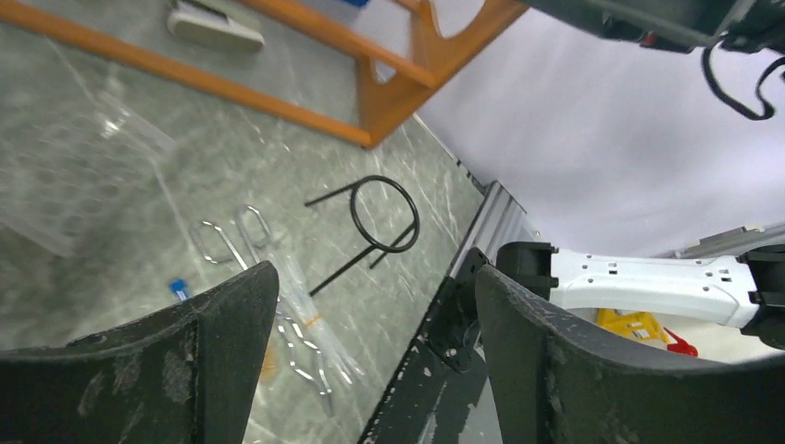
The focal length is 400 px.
Relative to the camera, the metal tweezers sits at a depth of 16.3 inches.
To line up with the metal tweezers, the gripper must shift left.
